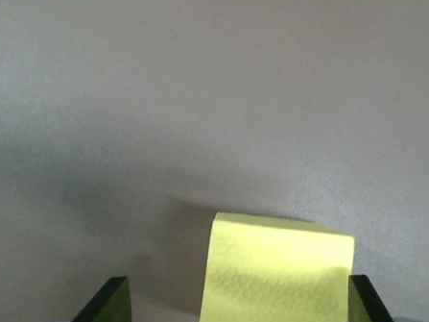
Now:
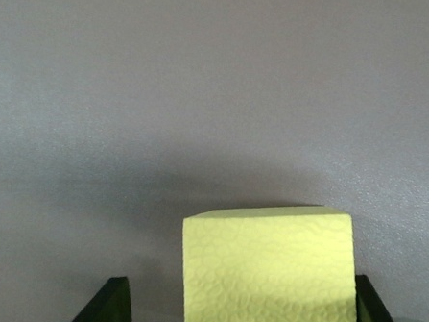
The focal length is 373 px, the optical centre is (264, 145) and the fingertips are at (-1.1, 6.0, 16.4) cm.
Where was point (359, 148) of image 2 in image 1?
[352, 177]
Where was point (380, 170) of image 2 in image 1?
[367, 199]
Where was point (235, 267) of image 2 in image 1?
[252, 268]
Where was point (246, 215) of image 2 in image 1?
[268, 225]
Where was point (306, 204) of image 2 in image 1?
[302, 219]
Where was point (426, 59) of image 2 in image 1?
[420, 110]
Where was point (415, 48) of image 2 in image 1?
[412, 99]
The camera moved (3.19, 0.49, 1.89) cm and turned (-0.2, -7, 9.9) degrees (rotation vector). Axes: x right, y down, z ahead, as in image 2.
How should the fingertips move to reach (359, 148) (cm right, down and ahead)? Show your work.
Same point in image 1: (352, 177)
Lens distortion: small
With the camera's turn undone = (352, 177) rotated by (0.2, 7, -9.9) degrees = (406, 157)
Disparity in x = 406 - 359 = 47 px
Pixels from centre = 406 - 264 = 142 px
Depth = (focal length * move right - pixels from centre * move ahead) / disparity = (373 * 3.19 - 142 * 1.89) / 47 = (1189.87 - 268.38) / 47 = 921.49 / 47 = 19.6 cm
Right of the camera = (x - centre x) * depth / focal length = (359 - 264) * 19.6 / 373 = 5.0 cm
Down from the camera = (y - centre y) * depth / focal length = (148 - 145) * 19.6 / 373 = 0.2 cm
From the fingertips = (right, down, depth) - fingertips = (5.0, 0.2, 19.6) - (-1.1, 6.0, 16.4) = (6.1, -5.8, 3.2) cm
Would the fingertips close on that exact spot? no
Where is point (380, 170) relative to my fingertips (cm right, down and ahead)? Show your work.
Same point in image 1: (367, 199)
Lens distortion: small
With the camera's turn undone = (367, 199) rotated by (0.2, 7, -9.9) degrees = (426, 177)
Disparity in x = 426 - 380 = 46 px
Pixels from centre = 426 - 264 = 162 px
Depth = (focal length * move right - pixels from centre * move ahead) / disparity = (373 * 3.19 - 162 * 1.89) / 46 = (1189.87 - 306.18) / 46 = 883.69 / 46 = 19.2 cm
Right of the camera = (x - centre x) * depth / focal length = (380 - 264) * 19.2 / 373 = 6.0 cm
Down from the camera = (y - centre y) * depth / focal length = (170 - 145) * 19.2 / 373 = 1.3 cm
From the fingertips = (right, down, depth) - fingertips = (6.0, 1.3, 19.2) - (-1.1, 6.0, 16.4) = (7.1, -4.7, 2.8) cm
Would the fingertips close on that exact spot? no
